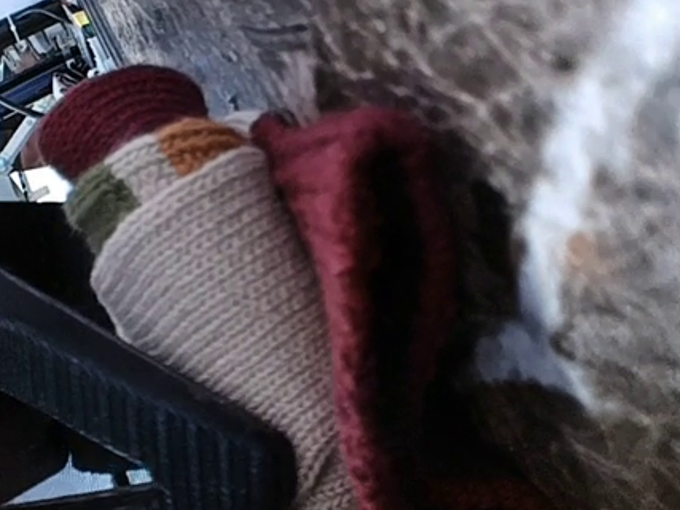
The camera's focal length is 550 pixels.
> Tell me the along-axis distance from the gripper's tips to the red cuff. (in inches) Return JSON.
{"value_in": 0.7}
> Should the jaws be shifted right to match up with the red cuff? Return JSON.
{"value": false}
